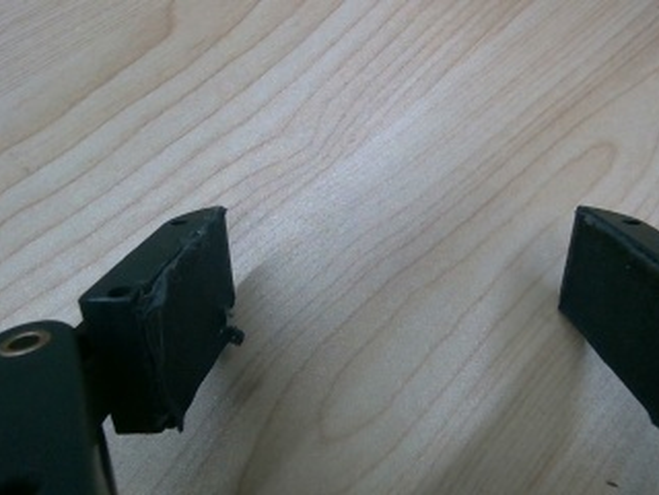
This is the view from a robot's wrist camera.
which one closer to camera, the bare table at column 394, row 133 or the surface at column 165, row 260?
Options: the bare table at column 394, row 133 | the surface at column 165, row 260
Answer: the surface at column 165, row 260
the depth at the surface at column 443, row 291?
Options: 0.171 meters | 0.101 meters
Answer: 0.101 meters
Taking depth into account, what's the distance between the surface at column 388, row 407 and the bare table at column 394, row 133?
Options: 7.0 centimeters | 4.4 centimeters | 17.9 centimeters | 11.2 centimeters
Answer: 7.0 centimeters
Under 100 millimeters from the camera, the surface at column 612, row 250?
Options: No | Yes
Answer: Yes
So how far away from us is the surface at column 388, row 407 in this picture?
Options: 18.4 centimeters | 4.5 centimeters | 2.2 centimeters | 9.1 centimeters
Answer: 9.1 centimeters
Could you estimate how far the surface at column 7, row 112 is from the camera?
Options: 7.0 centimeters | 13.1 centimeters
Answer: 13.1 centimeters
